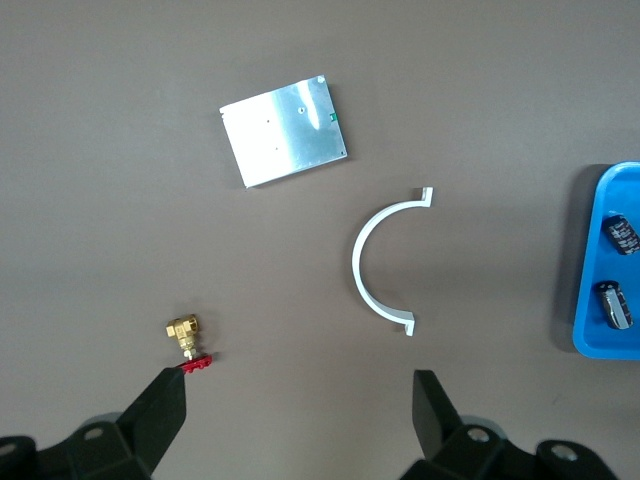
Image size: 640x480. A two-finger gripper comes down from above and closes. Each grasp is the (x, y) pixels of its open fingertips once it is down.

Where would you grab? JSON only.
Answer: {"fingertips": [[344, 255], [365, 257]]}

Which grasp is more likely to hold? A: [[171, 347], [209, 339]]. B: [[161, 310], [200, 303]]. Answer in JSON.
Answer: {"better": "A", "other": "misses"}

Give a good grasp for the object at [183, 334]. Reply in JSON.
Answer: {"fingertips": [[178, 346], [206, 335]]}

